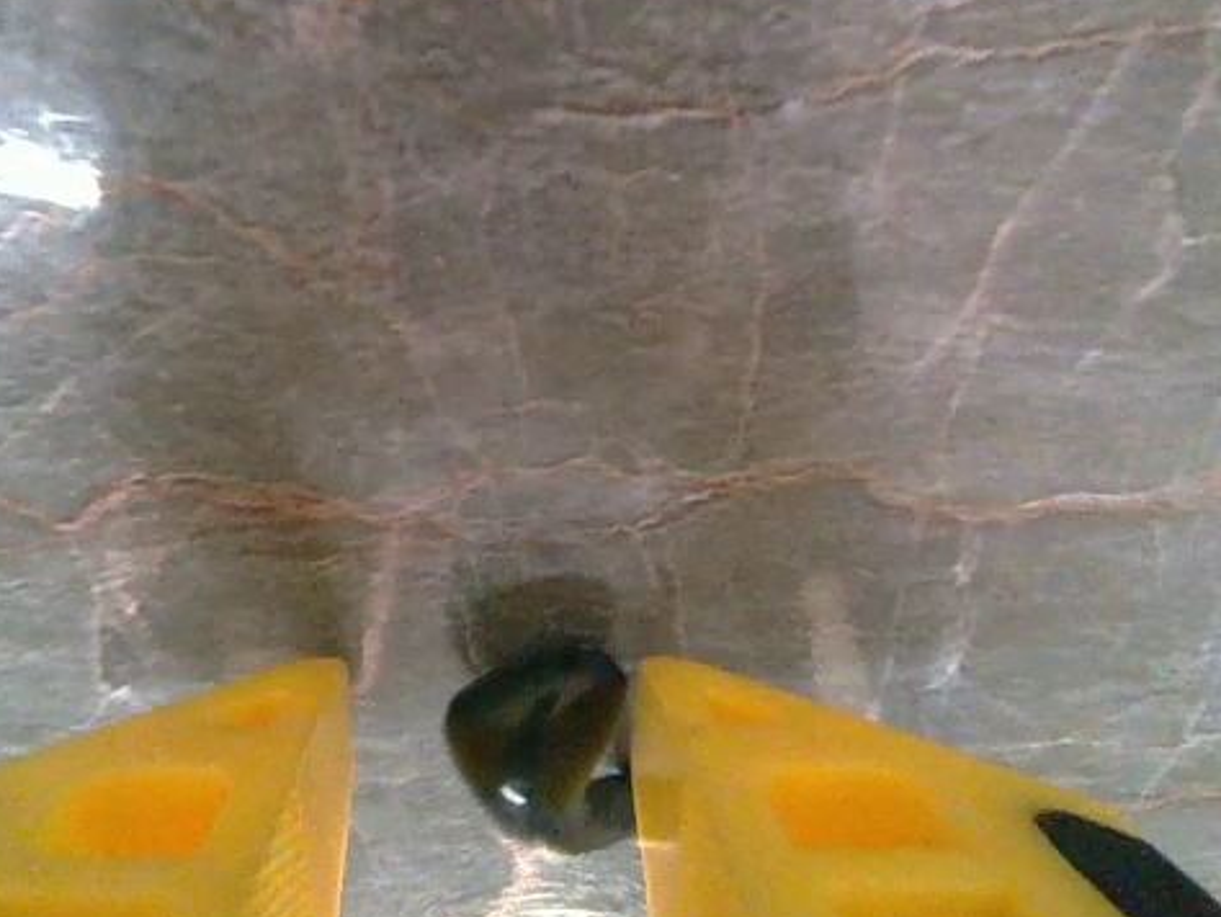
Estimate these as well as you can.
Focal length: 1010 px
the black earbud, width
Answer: Edge to edge, the black earbud spans 1.5 cm.
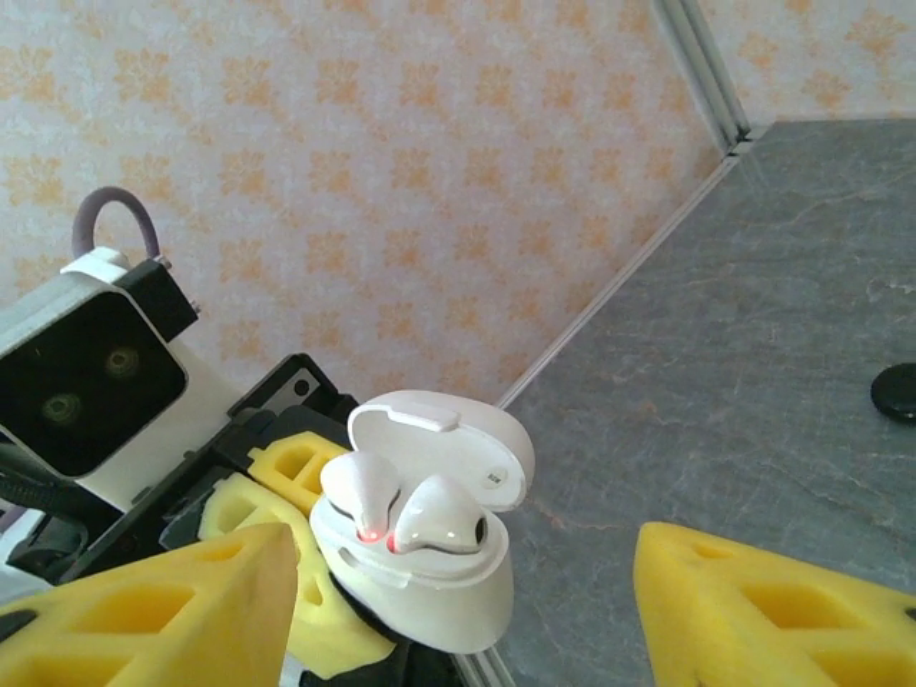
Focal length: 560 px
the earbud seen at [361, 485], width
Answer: Edge to edge, the earbud seen at [361, 485] spans 1.4 cm.
